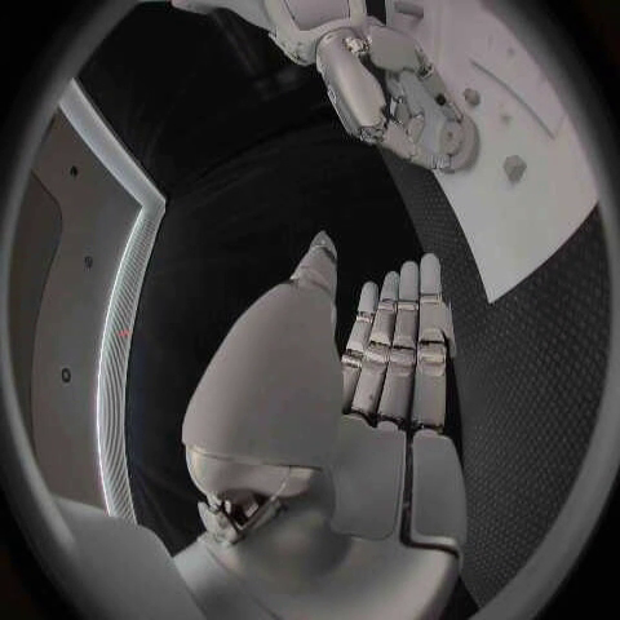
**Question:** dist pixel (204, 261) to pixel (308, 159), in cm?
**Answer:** 84.9 cm

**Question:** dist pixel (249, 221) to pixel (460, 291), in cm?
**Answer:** 103.1 cm

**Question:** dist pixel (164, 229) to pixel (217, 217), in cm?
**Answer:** 76.8 cm

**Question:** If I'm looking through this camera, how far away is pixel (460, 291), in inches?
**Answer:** 8.2 in

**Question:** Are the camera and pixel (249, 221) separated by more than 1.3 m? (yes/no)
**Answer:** No

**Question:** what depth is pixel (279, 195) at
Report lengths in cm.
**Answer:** 95.9 cm

